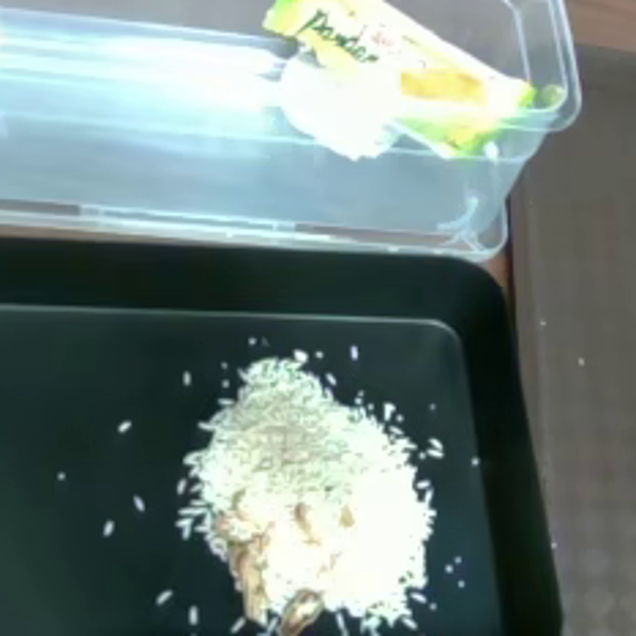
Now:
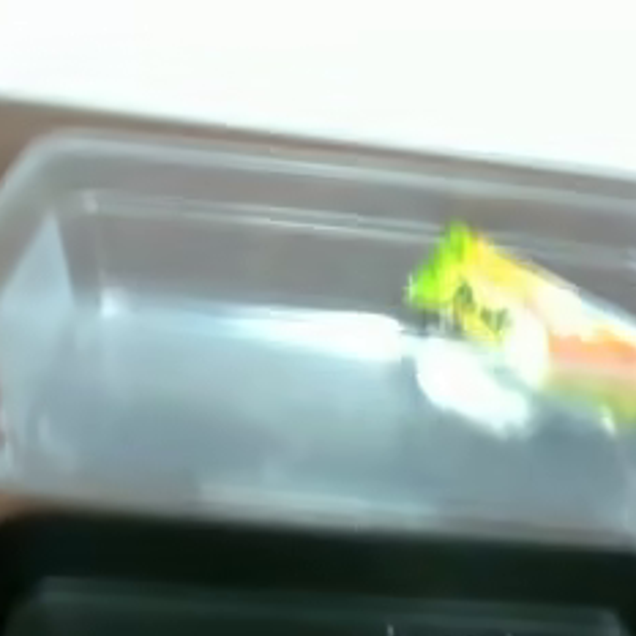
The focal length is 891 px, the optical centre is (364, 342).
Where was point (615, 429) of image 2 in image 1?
[454, 153]
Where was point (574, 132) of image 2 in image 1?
out of view
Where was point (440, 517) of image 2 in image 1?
[300, 231]
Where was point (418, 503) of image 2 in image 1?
[280, 219]
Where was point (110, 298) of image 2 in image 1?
out of view
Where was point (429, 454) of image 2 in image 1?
[287, 177]
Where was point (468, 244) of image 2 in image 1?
out of view
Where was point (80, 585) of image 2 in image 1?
out of view
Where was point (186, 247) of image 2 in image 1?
out of view
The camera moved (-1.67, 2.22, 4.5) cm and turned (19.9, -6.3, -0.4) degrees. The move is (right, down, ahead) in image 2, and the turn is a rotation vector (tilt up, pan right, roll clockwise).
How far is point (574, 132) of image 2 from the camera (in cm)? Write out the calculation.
Match in image 1: out of view, so can't triangulate
Estimated depth ≈ 64.1 cm
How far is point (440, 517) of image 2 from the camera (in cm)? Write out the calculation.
Match in image 1: (300, 231)
Lens distortion: small
Without the rotation = (300, 231) rotated by (-19.9, 6.3, 0.4) degrees = (399, 545)
Disparity in x = 399 − 440 = -41 px
Pixels from centre = 399 − 364 = 35 px
Depth = (focal length × move right − pixels from centre × move ahead) ÷ disparity = (891 × (-1.67) − 35 × 4.5) ÷ (-41) = (-1487.97 − 157.5) ÷ (-41) = -1645.47 ÷ (-41) = 40.1 cm
